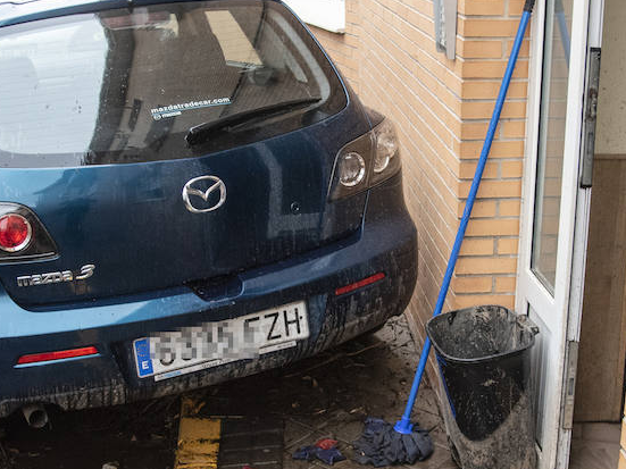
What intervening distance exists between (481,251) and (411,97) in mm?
1249

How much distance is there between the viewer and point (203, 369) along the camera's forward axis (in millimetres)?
3784

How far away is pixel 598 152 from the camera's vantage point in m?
4.06

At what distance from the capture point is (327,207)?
4.02 metres

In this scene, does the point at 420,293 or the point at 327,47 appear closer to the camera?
the point at 420,293

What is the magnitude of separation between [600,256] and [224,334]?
1.49m

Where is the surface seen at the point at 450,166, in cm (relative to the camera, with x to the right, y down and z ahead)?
(54, -27, 427)

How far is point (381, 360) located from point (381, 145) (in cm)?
113

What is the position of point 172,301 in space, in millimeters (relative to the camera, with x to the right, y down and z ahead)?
(-482, 228, 3699)

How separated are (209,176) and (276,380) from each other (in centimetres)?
136

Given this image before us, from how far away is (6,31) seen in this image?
3901 mm

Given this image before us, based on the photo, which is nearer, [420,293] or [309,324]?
[309,324]

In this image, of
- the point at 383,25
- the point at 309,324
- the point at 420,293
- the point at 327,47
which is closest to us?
the point at 309,324

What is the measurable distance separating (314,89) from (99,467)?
1669 mm

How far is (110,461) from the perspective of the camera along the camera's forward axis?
165 inches

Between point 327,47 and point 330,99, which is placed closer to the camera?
point 330,99

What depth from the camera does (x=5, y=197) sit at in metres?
3.54

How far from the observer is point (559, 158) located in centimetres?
390

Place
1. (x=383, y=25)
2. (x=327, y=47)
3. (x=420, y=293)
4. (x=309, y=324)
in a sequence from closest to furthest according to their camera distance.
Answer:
(x=309, y=324), (x=420, y=293), (x=383, y=25), (x=327, y=47)

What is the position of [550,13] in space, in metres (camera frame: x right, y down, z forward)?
(0.84, -0.78, 3.82)

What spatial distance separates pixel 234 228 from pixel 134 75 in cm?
67

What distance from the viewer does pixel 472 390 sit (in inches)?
145

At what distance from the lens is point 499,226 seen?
4.18 metres
